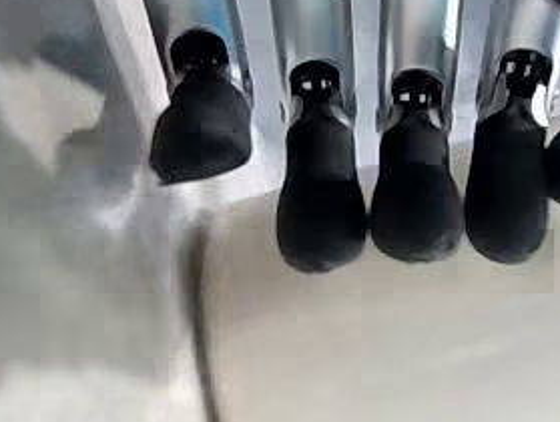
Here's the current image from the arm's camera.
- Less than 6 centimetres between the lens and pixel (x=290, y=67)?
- no
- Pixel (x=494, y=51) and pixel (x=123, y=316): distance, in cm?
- around 8.6 centimetres
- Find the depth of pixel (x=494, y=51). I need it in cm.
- around 11.8 centimetres
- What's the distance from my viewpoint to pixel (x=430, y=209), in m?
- around 0.112 metres
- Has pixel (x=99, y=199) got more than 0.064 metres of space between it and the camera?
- yes
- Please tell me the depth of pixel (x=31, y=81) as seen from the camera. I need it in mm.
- around 109 millimetres
